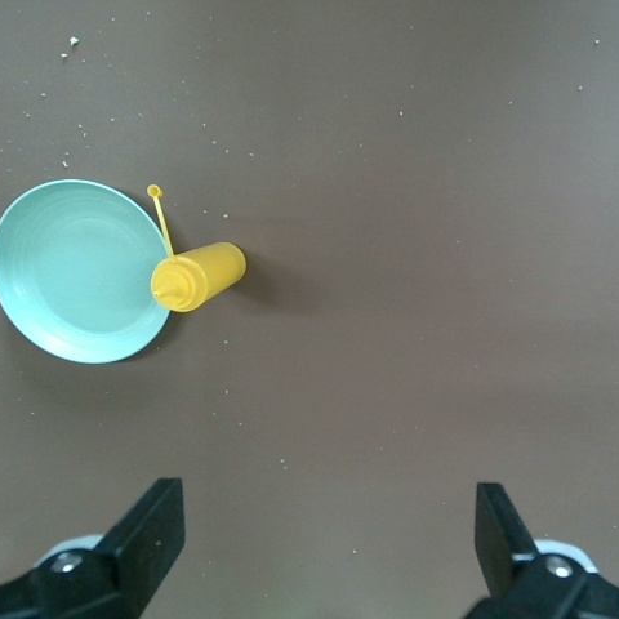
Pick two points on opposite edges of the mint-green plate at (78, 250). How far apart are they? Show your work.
Real size ≈ 19.6 cm
Opposite edges: (77, 179), (81, 361)
Size in the image = √((81 − 77)² + (361 − 179)²) = 182 px
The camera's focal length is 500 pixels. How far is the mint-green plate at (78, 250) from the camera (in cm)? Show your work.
Depth = focal length × real size / size in the image = 500 × 19.6 / 182 = 53.8 cm
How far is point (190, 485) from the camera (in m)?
0.607
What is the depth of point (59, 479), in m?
0.608
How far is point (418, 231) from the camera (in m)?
0.539
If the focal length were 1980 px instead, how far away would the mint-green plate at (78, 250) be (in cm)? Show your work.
Depth = focal length × real size / size in the image = 1980 × 19.6 / 182 = 213.2 cm
